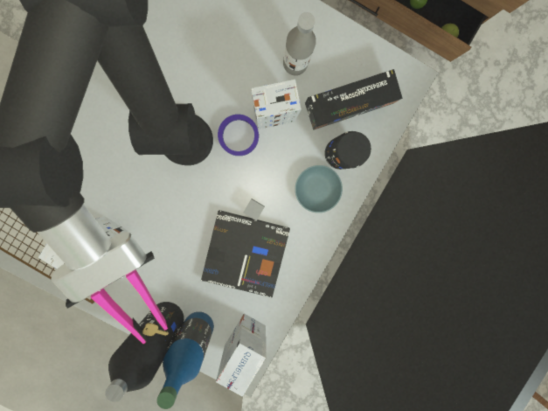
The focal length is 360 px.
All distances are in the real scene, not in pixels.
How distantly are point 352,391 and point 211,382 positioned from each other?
40.5 centimetres

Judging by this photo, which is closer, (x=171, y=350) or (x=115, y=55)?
(x=115, y=55)

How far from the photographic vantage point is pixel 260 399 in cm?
175.6

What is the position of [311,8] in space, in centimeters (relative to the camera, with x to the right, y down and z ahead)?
(8.9, -46.9, 84.8)

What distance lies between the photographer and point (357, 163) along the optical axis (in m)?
0.741

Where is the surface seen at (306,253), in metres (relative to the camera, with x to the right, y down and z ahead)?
(0.081, 0.119, 0.894)

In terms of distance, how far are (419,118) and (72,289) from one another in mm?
1604

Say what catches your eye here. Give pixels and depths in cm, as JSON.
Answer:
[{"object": "box", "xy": [245, 254], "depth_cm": 86.5}, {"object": "bottle", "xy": [185, 356], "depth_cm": 69.7}]

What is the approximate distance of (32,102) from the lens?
375mm

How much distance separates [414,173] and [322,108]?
30.90 inches

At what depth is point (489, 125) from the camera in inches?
66.03

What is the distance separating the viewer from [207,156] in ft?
2.821

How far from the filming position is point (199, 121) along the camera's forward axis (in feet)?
2.717

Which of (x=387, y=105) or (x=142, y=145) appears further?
(x=387, y=105)

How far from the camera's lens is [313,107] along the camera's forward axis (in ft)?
2.632

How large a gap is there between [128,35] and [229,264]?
1.857 feet

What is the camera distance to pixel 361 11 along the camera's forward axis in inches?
63.87

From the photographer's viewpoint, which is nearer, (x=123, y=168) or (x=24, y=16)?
(x=123, y=168)
